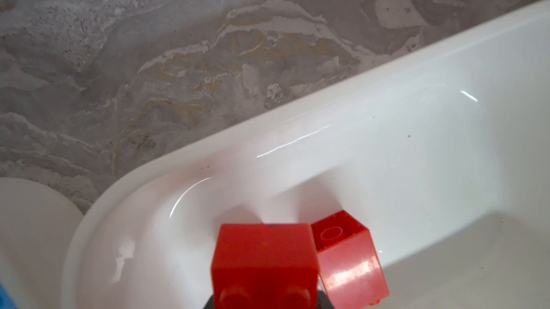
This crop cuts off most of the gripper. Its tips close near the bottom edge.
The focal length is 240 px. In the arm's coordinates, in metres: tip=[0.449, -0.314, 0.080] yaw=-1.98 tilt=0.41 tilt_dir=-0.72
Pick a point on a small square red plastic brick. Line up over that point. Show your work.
Small square red plastic brick: pixel (352, 274)
Going straight down, the gripper lands at: (267, 303)
Offset right in the image ≈ 0.048 m
Offset up in the image ≈ -0.004 m
Image right, in the arm's axes = (cos(yaw), sin(yaw)) = (cos(-1.98), sin(-1.98)) = (-0.398, -0.917)
Image up, in the arm's axes = (-sin(yaw), cos(yaw)) = (0.917, -0.398)
Move = offset right × image right + offset up × image up = 0.048 × (-0.398, -0.917) + (-0.004) × (0.917, -0.398) = (-0.023, -0.042) m
Target = tip + move = (0.449, -0.314) + (-0.023, -0.042) = (0.426, -0.356) m
Length of the move = √((-0.023)² + (-0.042)²) = 0.048 m
Already lined up (within 0.02 m)? 0.048 ≥ 0.02, so no
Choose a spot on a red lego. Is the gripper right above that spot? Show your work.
Red lego: pixel (265, 270)
Going straight down, the gripper lands at: (267, 303)
Offset right in the image ≈ -0.004 m
Offset up in the image ≈ 0.023 m
Image right, in the arm's axes = (cos(yaw), sin(yaw)) = (cos(-1.98), sin(-1.98)) = (-0.398, -0.917)
Image up, in the arm's axes = (-sin(yaw), cos(yaw)) = (0.917, -0.398)
Move = offset right × image right + offset up × image up = -0.004 × (-0.398, -0.917) + 0.023 × (0.917, -0.398) = (0.023, -0.005) m
Target = tip + move = (0.449, -0.314) + (0.023, -0.005) = (0.472, -0.319) m
Length of the move = √(0.023² + (-0.005)²) = 0.024 m
Lined up (within 0.02 m)? 0.024 ≥ 0.02, so no
